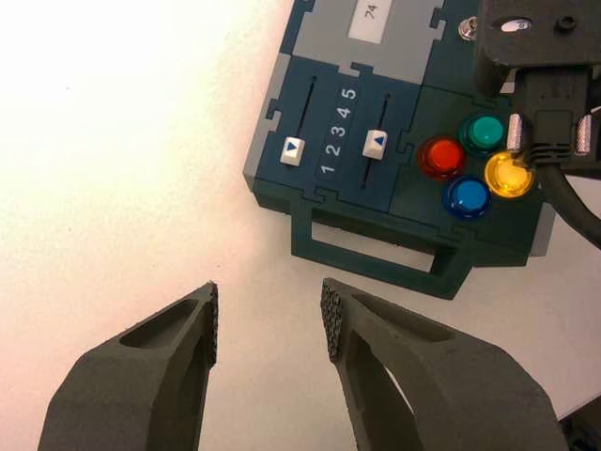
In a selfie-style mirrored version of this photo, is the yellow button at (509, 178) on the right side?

no

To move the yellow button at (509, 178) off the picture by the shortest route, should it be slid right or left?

right

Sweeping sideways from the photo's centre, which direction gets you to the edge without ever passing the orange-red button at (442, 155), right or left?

left

